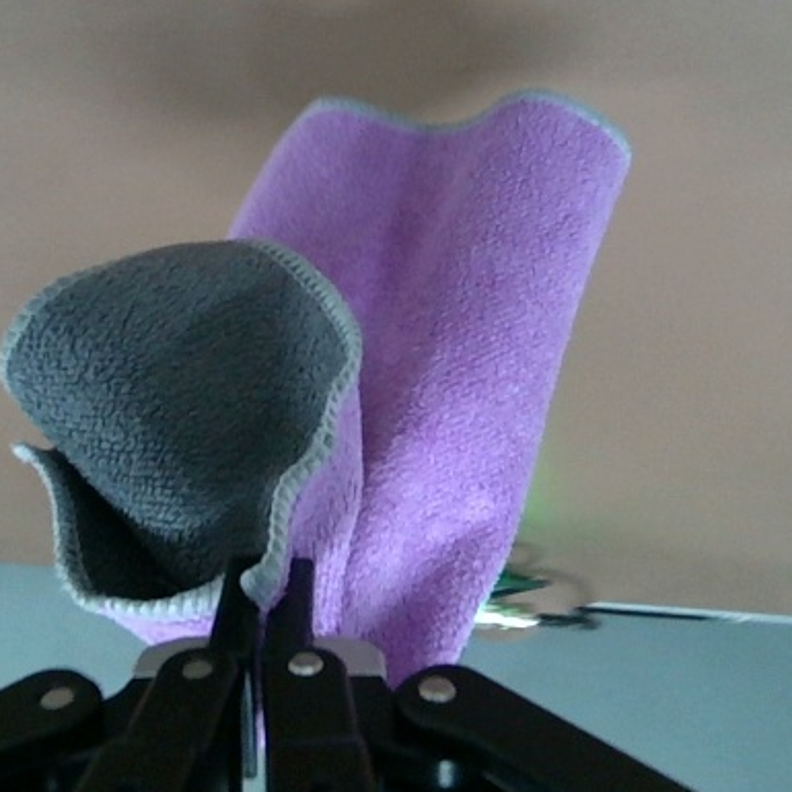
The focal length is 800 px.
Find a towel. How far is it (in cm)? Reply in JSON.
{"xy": [424, 245], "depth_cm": 22.0}
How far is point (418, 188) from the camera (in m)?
0.230
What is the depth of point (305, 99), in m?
0.392
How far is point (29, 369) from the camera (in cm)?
18.9
